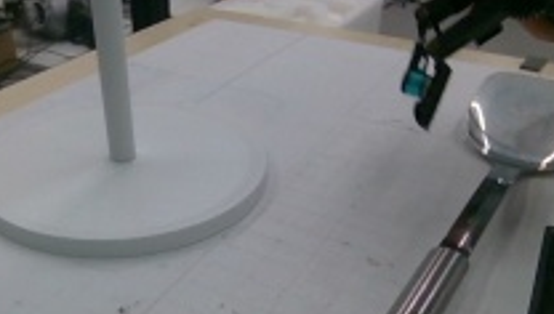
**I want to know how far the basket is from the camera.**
no basket in this image

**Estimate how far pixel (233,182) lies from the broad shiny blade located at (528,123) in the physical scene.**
9.8 in

